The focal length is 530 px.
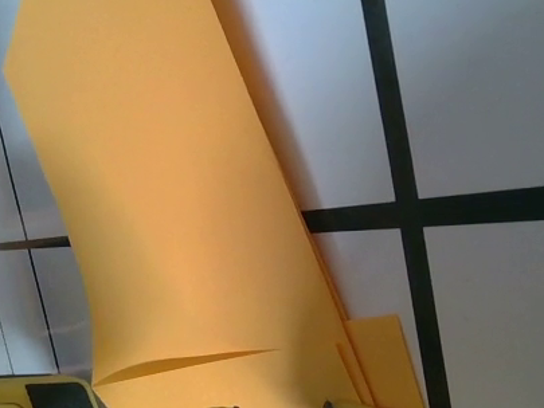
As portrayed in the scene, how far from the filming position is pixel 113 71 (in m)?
0.13

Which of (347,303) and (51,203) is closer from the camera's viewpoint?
(347,303)

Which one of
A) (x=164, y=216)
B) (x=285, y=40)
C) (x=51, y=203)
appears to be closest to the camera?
(x=285, y=40)

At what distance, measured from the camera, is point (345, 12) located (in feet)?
0.26

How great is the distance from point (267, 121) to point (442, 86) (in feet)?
0.12

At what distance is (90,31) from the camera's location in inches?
5.38

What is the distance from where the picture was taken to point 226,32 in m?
0.10

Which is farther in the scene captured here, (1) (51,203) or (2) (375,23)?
(1) (51,203)

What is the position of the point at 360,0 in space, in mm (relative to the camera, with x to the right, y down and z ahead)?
(13, -29, 77)

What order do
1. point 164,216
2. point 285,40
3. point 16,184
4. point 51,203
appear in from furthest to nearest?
point 16,184, point 51,203, point 164,216, point 285,40

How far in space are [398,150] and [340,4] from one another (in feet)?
0.08

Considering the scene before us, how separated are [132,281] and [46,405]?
2.38 inches

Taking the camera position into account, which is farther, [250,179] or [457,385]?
[250,179]

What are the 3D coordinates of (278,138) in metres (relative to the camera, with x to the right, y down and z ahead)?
(0.001, -0.011, 0.095)

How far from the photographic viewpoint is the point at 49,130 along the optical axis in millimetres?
171

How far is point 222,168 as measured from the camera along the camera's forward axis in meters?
0.11

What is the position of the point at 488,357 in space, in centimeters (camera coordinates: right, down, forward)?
(3.0, 2.1, 7.1)

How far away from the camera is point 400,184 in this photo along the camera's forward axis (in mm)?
77

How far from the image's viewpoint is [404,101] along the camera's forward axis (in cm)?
7.4

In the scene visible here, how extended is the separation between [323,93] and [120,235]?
0.08m

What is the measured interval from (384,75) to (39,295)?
0.20m

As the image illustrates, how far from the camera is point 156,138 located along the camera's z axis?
0.12 meters

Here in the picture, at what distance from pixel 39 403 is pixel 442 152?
15.5cm
